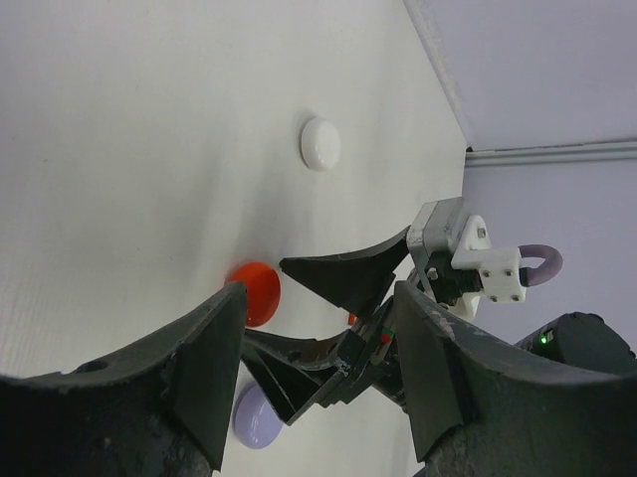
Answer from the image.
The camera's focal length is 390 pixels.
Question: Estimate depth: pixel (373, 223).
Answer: about 492 millimeters

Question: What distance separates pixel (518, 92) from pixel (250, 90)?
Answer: about 603 millimeters

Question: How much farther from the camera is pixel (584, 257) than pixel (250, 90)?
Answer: about 494 millimeters

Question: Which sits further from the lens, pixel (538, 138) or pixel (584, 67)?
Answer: pixel (538, 138)

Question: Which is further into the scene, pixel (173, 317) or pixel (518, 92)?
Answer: pixel (518, 92)

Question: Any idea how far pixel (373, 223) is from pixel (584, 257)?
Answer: about 561 millimeters

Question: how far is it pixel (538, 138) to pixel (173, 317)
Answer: about 864 millimeters

